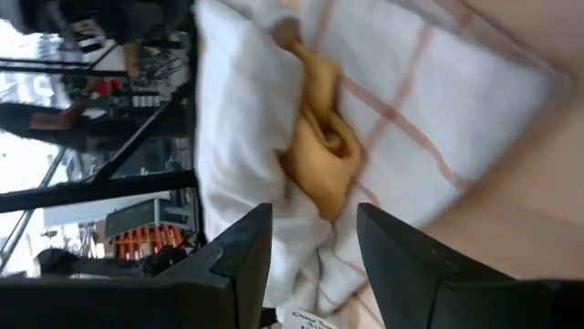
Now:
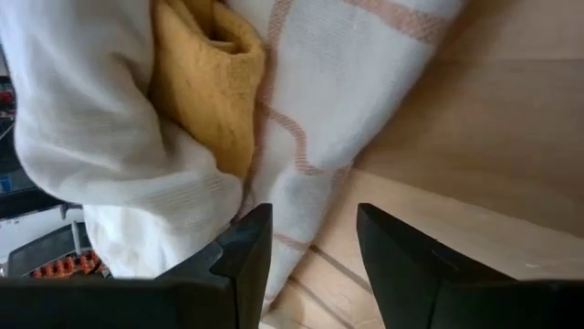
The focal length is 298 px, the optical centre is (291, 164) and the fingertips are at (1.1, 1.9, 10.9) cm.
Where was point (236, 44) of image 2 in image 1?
[342, 140]
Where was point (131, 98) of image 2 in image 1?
[275, 170]
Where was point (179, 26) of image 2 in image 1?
[310, 134]
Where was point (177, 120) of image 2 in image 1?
[295, 179]
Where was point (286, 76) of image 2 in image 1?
[373, 169]
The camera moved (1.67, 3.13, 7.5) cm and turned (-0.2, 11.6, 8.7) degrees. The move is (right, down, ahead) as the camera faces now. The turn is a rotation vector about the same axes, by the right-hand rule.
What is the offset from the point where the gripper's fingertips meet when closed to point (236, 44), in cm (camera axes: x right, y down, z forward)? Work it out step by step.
In image 1: (342, 140)
Lens distortion: small
Without the rotation = (342, 140) rotated by (0.2, -11.6, -8.7) degrees = (277, 136)
Parallax in y = 136 − 44 = 92 px
Pixels from centre = 136 − 164 = -28 px
Depth = (focal length × move down − pixels from centre × move ahead) ÷ parallax = (298 × 3.13 − (-28) × 7.5) ÷ 92 = (932.74 − (-210)) ÷ 92 = 1142.74 ÷ 92 = 12.4 cm
Right of the camera = (x − centre x) × depth ÷ focal length = (236 − 291) × 12.4 ÷ 298 = -2.3 cm
Down from the camera = (y − centre y) × depth ÷ focal length = (44 − 164) × 12.4 ÷ 298 = -5.0 cm
From the fingertips = (right, down, depth) − fingertips = (-2.3, -5.0, 12.4) − (1.1, 1.9, 10.9) = (-3.4, -6.9, 1.5) cm
Would closing now pinch that exact spot? no
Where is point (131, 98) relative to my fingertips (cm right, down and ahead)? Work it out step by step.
In image 1: (275, 170)
Lens distortion: small
Without the rotation = (275, 170) rotated by (0.2, -11.6, -8.7) degrees = (214, 176)
Parallax in x = 214 − 131 = 83 px
Pixels from centre = 214 − 291 = -77 px
Depth = (focal length × move right − pixels from centre × move ahead) ÷ parallax = (298 × 1.67 − (-77) × 7.5) ÷ 83 = (497.66 − (-577.5)) ÷ 83 = 1075.16 ÷ 83 = 13.0 cm
Right of the camera = (x − centre x) × depth ÷ focal length = (131 − 291) × 13.0 ÷ 298 = -7.0 cm
Down from the camera = (y − centre y) × depth ÷ focal length = (98 − 164) × 13.0 ÷ 298 = -2.9 cm
From the fingertips = (right, down, depth) − fingertips = (-7.0, -2.9, 13.0) − (1.1, 1.9, 10.9) = (-8.1, -4.8, 2.1) cm
Would closing now pinch that exact spot? no
